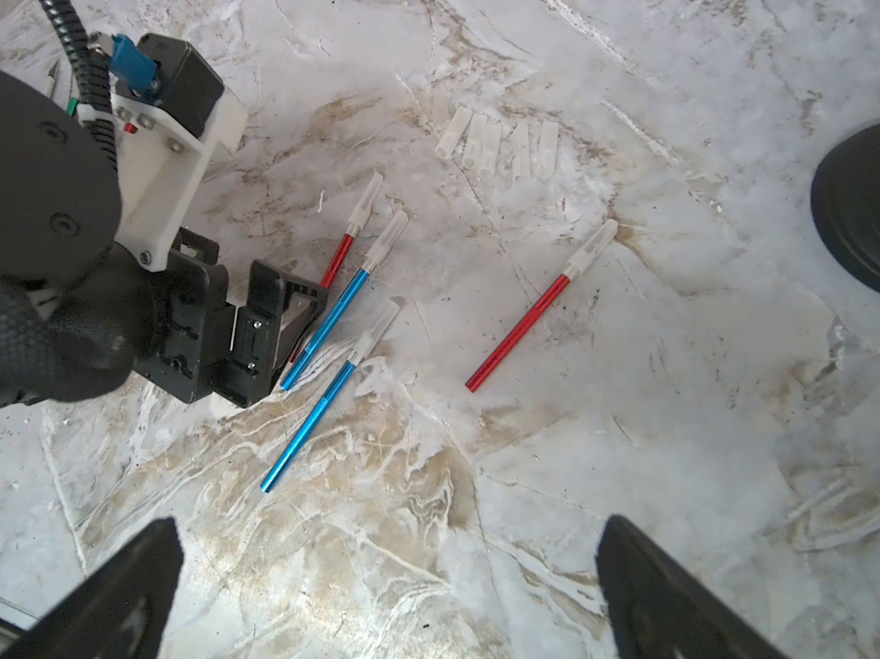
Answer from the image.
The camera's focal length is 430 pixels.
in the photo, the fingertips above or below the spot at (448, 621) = Above
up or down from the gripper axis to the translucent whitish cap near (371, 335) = Down
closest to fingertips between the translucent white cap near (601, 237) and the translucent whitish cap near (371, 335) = The translucent whitish cap
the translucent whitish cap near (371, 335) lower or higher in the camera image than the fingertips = Higher
